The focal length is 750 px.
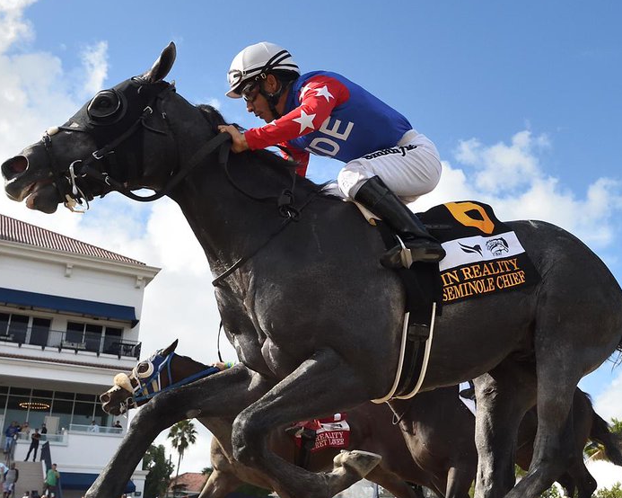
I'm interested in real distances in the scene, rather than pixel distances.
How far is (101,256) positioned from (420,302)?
36.5 metres

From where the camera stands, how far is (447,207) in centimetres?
452

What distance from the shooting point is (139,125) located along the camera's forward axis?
13.8ft

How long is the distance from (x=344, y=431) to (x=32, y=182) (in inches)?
229

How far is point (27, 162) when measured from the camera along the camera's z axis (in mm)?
4065

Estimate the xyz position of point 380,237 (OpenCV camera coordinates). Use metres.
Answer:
(0.38, -0.06, 4.09)

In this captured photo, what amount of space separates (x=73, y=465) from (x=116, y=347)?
6.51 m

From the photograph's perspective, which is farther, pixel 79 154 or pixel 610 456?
pixel 610 456

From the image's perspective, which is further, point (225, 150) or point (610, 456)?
point (610, 456)

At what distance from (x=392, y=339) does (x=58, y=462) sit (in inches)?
1242

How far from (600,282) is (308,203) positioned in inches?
73.2

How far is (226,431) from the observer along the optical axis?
24.1 feet

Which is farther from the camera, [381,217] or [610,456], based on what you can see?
[610,456]

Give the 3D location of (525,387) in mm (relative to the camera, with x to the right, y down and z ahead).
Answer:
(1375, 888, 4772)

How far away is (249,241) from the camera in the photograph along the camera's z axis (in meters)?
4.09

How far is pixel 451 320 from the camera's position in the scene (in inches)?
160

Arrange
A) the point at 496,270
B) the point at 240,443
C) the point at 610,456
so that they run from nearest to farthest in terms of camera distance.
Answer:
the point at 240,443, the point at 496,270, the point at 610,456

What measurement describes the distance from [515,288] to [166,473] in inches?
2387

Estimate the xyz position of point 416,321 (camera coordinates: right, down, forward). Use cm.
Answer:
(55, 38, 395)

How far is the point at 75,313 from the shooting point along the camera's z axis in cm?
3748

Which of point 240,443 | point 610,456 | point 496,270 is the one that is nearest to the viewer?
point 240,443

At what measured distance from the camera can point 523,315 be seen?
4289 millimetres

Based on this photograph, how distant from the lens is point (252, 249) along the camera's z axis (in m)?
4.05
